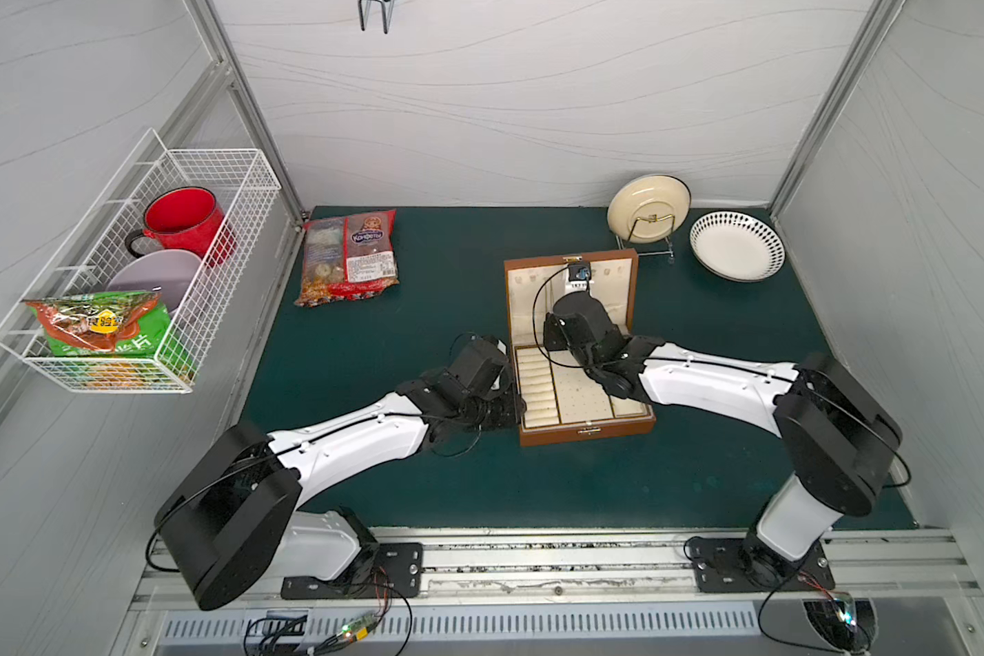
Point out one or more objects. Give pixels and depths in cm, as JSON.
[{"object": "red enamel mug", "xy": [191, 219], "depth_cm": 66.4}, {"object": "grey plate in basket", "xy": [169, 275], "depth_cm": 67.5}, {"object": "electronics board with wires", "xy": [269, 641], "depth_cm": 69.5}, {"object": "white bowl dotted rim", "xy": [735, 245], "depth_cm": 115.7}, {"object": "green snack bag", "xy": [127, 324], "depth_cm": 54.4}, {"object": "wire plate stand", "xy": [621, 244], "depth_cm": 111.7}]
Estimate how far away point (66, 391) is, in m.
0.590
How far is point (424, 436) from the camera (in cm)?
59.7
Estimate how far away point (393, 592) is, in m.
0.731
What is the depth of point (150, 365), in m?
0.544
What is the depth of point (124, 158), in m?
0.685
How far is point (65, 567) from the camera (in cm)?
62.4
